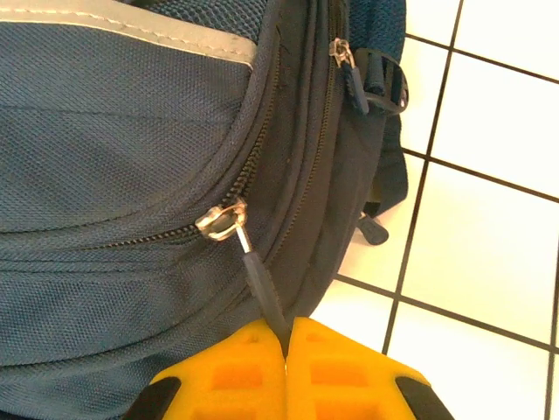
Query: Estimate the camera's range to the point at (463, 50). I need it in mm.
Result: 271 millimetres
Query: Estimate the camera's range to the point at (380, 234). I need it in mm.
Result: 214 millimetres
Query: Estimate the camera's range to the point at (474, 60). I need it in mm.
Result: 268 millimetres
Query: Estimate the camera's range to the point at (428, 308). I need it in mm.
Result: 214 millimetres
Query: Estimate the camera's range to the point at (496, 189). I need it in mm.
Result: 239 millimetres
